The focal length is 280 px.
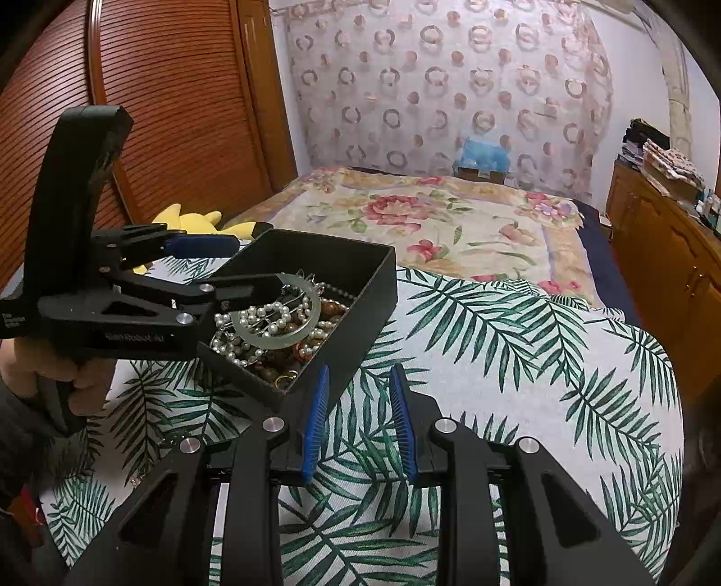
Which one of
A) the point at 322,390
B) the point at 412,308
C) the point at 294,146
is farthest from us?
the point at 294,146

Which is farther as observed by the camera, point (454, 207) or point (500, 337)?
point (454, 207)

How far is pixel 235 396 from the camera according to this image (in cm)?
18.5

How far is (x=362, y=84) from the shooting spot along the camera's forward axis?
4.959 ft

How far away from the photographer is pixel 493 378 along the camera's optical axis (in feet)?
0.553

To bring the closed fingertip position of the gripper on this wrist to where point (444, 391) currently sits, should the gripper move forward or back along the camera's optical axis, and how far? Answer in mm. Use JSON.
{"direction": "forward", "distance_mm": 40}

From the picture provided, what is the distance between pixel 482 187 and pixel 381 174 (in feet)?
1.674

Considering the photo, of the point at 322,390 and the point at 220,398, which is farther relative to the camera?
the point at 220,398

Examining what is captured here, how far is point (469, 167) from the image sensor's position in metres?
1.549

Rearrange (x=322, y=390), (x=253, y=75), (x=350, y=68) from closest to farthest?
(x=322, y=390)
(x=253, y=75)
(x=350, y=68)

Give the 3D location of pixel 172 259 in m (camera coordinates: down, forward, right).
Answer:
(-0.071, 0.366, -0.295)

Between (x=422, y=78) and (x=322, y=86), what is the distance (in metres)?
0.753

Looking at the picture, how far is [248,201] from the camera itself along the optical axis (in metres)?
1.186

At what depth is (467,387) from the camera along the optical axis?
0.168 metres

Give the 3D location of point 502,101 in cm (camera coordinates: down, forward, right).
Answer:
(-130.3, 124.8, 92.2)

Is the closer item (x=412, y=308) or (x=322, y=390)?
(x=322, y=390)

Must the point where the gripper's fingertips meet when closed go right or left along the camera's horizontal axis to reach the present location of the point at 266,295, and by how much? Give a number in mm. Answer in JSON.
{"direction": "left", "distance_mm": 54}

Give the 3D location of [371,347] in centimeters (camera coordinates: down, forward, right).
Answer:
(3.2, 20.2, 0.9)

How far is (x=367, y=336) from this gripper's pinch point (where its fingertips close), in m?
0.062

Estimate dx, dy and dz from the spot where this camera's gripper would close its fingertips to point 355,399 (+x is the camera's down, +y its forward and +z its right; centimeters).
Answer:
(2.6, 4.6, -0.3)

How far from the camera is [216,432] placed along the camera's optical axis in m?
0.164

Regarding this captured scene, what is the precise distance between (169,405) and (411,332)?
210mm

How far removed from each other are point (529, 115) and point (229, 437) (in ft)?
6.717

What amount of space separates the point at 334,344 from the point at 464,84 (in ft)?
6.425

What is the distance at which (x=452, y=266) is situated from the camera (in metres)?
0.705

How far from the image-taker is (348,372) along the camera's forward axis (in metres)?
0.176

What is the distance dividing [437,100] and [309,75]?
99.3 cm
